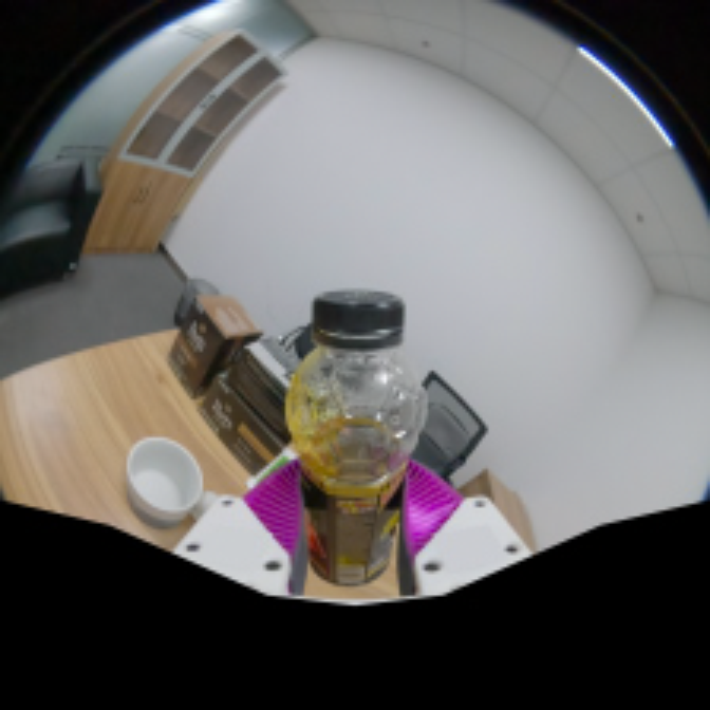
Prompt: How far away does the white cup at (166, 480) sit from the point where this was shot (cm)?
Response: Approximately 25.7 centimeters

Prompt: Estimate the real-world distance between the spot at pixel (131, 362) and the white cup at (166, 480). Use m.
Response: Approximately 0.225 meters

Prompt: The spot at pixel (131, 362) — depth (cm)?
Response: Approximately 35.3 centimeters

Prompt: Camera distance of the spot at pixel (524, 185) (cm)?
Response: Approximately 121.2 centimeters

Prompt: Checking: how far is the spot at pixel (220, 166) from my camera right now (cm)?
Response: Approximately 161.3 centimeters

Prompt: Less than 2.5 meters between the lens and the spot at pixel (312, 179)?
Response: Yep

